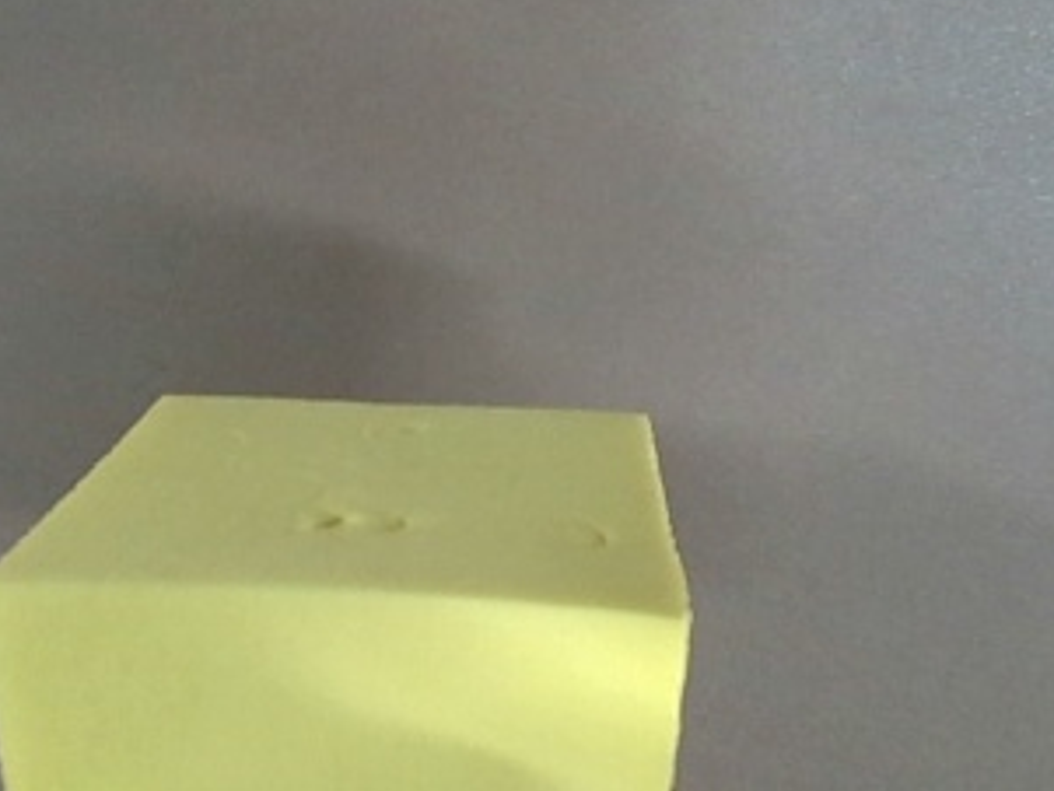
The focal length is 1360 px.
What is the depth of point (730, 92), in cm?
24.2
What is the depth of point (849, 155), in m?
0.241
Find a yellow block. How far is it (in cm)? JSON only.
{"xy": [337, 663], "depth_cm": 11.6}
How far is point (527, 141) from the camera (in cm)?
24.8
